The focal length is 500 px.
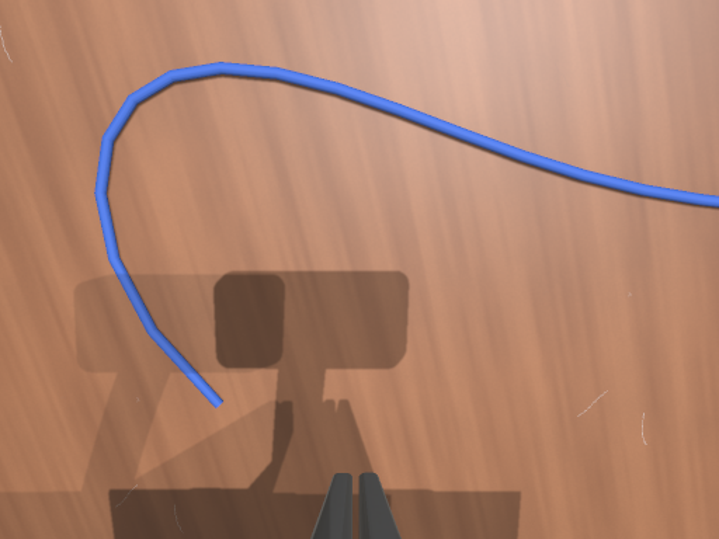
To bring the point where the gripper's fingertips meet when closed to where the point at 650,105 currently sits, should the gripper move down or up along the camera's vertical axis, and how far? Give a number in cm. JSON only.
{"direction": "up", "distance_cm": 8.4}

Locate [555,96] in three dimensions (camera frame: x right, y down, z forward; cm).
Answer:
(5.5, -4.9, 14.1)

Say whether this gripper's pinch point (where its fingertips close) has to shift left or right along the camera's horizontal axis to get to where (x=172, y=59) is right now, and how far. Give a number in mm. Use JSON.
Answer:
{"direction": "left", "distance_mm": 52}

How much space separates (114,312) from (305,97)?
0.089 metres

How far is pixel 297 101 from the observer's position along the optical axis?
0.143m

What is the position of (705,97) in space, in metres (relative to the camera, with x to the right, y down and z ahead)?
(0.096, -0.048, 0.140)

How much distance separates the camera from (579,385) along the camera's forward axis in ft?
0.523

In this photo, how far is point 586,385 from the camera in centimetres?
15.9

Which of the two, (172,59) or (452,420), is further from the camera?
(452,420)

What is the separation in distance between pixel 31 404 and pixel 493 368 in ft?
0.499

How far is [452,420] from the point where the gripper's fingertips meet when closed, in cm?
8.4

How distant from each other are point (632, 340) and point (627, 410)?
0.024 m

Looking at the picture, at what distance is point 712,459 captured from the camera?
16.4 centimetres

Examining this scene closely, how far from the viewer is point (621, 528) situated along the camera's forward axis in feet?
0.558

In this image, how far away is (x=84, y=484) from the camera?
0.173m

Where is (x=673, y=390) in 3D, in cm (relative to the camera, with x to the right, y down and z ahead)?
(9.9, 3.8, 15.9)

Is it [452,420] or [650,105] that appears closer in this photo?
[650,105]

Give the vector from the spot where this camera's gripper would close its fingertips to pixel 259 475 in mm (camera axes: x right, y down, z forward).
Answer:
(-33, 31, 84)

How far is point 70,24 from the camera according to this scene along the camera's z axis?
0.141 meters

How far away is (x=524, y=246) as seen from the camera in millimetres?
150

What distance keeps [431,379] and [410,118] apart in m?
0.080

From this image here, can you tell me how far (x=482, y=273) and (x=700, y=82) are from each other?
7.9cm

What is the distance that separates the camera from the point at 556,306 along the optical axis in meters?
0.154

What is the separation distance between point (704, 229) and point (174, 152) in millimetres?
157
